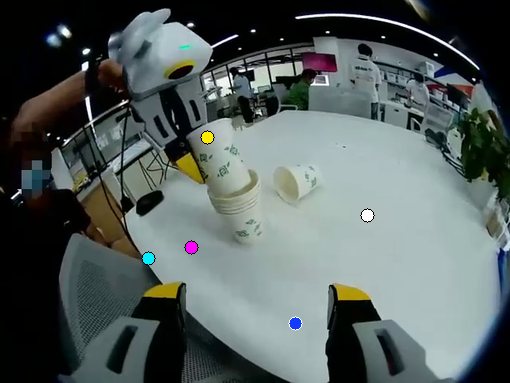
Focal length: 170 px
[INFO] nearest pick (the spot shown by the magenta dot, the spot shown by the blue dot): the spot shown by the blue dot
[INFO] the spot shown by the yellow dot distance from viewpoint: 173mm
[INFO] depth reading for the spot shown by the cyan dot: 275mm
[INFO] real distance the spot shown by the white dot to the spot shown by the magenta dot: 336mm
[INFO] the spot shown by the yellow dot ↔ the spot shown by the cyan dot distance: 267mm
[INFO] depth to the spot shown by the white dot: 266mm
